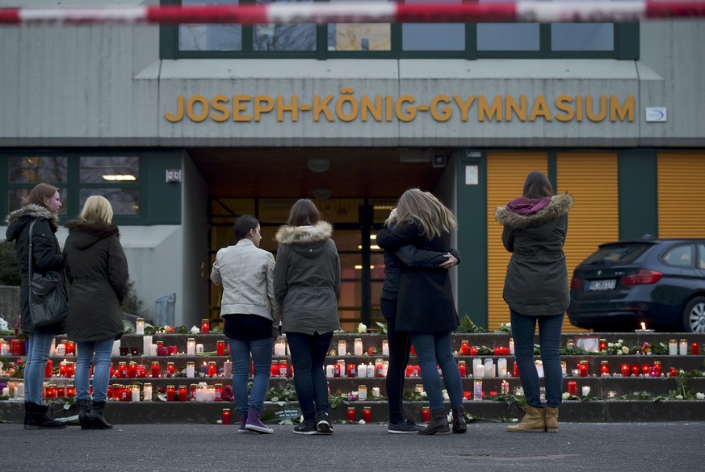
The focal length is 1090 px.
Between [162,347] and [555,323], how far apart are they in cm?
503

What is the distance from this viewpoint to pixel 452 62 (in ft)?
59.6

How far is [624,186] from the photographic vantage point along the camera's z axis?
719 inches

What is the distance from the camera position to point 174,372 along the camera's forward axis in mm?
11078

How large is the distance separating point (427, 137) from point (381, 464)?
40.0 ft

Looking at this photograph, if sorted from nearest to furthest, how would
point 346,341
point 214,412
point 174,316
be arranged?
point 214,412 → point 346,341 → point 174,316

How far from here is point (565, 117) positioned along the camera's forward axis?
58.5 feet

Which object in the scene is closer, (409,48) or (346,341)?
(346,341)

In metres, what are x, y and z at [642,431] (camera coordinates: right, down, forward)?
(2.22, 1.50, 8.38)

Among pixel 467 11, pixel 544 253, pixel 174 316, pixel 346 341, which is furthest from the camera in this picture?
pixel 174 316

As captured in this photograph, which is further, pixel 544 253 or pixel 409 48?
pixel 409 48

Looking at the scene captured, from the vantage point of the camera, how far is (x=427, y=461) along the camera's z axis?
241 inches

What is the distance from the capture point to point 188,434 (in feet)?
26.5

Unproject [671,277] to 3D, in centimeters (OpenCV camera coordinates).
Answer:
(393, 52, 1348)

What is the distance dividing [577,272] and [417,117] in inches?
177

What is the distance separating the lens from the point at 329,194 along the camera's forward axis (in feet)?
75.9

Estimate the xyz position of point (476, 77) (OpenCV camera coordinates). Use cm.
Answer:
(202, -257, 1775)

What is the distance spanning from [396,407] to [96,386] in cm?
226

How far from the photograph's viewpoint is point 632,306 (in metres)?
13.5

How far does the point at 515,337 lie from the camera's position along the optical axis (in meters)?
7.89

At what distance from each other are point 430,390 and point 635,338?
506cm

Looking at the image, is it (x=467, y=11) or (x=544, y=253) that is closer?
(x=467, y=11)

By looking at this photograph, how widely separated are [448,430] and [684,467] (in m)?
2.14
